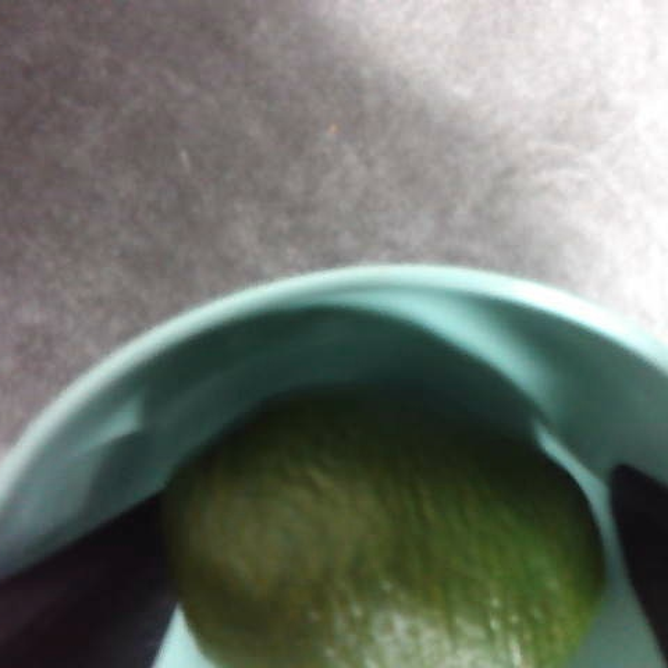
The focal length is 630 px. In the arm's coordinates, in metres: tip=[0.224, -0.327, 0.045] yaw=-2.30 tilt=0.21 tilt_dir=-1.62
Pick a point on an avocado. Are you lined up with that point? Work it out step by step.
Avocado: pixel (379, 535)
Going straight down, the gripper lands at: (416, 486)
Offset right in the image ~ -0.010 m
Offset up in the image ~ 0.007 m (measured parallel to the ground, though from here the point appears below the landing spot)
Image right, in the arm's axes = (cos(yaw), sin(yaw)) = (cos(-2.30), sin(-2.30)) = (-0.666, -0.746)
Image up, in the arm's axes = (-sin(yaw), cos(yaw)) = (0.746, -0.666)
Move = offset right * image right + offset up * image up = -0.010 * (-0.666, -0.746) + 0.007 * (0.746, -0.666) = (0.012, 0.003) m
Goal = tip + move = (0.224, -0.327) + (0.012, 0.003) = (0.236, -0.324) m
Distance to move = sqrt(0.012**2 + 0.003**2) = 0.012 m
Lined up (within 0.02 m)? 0.012 < 0.02, so yes
